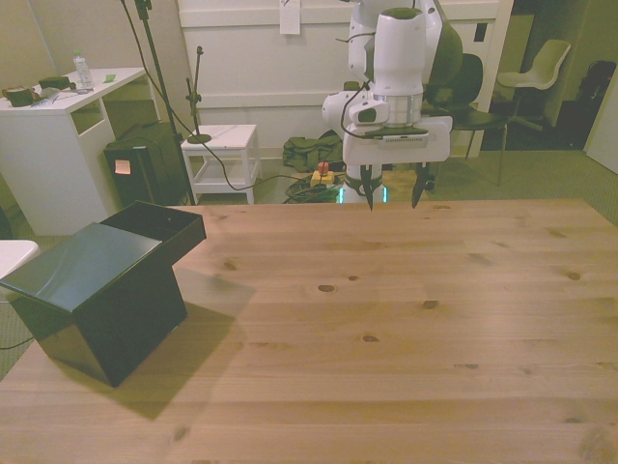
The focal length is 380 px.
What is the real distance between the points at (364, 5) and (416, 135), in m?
0.352
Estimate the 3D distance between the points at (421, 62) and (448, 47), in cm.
10.0
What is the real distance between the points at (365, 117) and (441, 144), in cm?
15.4
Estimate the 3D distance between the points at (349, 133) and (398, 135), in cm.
9.1
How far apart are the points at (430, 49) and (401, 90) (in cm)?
11.9
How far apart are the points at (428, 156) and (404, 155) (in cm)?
4.5
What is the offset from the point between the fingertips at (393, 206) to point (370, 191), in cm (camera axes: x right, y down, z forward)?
-5.1, -2.7, -2.6
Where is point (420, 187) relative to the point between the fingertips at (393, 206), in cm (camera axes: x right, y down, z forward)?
4.6, -3.5, -3.1
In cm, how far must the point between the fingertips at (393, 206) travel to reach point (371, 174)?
8.9
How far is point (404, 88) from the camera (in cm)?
62.7
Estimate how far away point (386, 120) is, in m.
0.653
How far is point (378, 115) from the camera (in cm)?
65.3
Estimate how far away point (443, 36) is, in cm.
67.6
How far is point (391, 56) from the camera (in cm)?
60.8
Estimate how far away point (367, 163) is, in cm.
71.1
